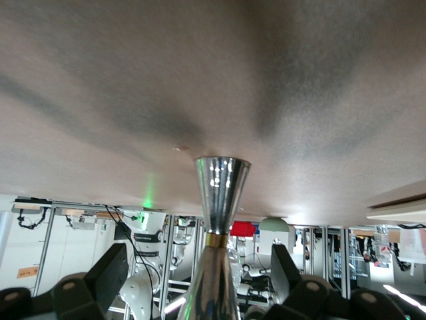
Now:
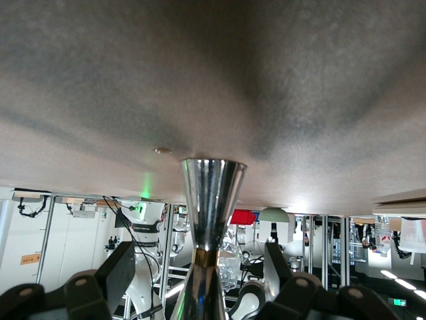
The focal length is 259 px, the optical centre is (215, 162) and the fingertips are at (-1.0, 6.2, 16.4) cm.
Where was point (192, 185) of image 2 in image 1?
[204, 180]
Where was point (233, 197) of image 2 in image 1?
[240, 191]
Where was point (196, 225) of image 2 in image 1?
[208, 213]
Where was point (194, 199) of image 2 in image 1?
[207, 191]
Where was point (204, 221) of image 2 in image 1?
[215, 209]
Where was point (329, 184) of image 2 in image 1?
[325, 183]
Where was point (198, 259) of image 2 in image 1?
[210, 242]
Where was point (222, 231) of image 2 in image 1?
[230, 219]
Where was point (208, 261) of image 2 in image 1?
[218, 243]
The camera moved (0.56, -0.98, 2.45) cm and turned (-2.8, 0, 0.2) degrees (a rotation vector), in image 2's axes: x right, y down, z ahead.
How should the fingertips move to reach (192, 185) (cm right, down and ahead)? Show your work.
Same point in image 1: (204, 180)
Lens distortion: small
Corrected for the turn = (204, 180) rotated by (2.8, 0, -0.2) degrees = (204, 167)
Disparity in y = 167 - 185 = -18 px
Pixels from centre = 167 - 162 = 5 px
Depth = (focal length * move down - pixels from centre * move ahead) / disparity = (259 * (-0.98) - 5 * 2.45) / (-18) = (-253.82 - 12.25) / (-18) = -266.07 / (-18) = 14.8 cm
Right of the camera = (x - centre x) * depth / focal length = (192 - 215) * 14.8 / 259 = -1.3 cm
Down from the camera = (y - centre y) * depth / focal length = (185 - 162) * 14.8 / 259 = 1.3 cm
From the fingertips = (right, down, depth) - fingertips = (-1.3, 1.3, 14.8) - (-1.0, 6.2, 16.4) = (-0.3, -4.9, -1.6) cm
Between the fingers? no
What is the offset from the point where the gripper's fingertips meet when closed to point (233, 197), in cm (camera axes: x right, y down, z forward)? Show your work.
Same point in image 1: (240, 191)
Lens distortion: small
Corrected for the turn = (240, 191) rotated by (2.8, 0, -0.2) degrees = (240, 178)
Disparity in y = 178 - 197 = -19 px
Pixels from centre = 178 - 162 = 16 px
Depth = (focal length * move down - pixels from centre * move ahead) / disparity = (259 * (-0.98) - 16 * 2.45) / (-19) = (-253.82 - 39.2) / (-19) = -293.02 / (-19) = 15.4 cm
Right of the camera = (x - centre x) * depth / focal length = (233 - 215) * 15.4 / 259 = 1.1 cm
Down from the camera = (y - centre y) * depth / focal length = (197 - 162) * 15.4 / 259 = 2.1 cm
From the fingertips = (right, down, depth) - fingertips = (1.1, 2.1, 15.4) - (-1.0, 6.2, 16.4) = (2.1, -4.1, -1.0) cm
Between the fingers? no
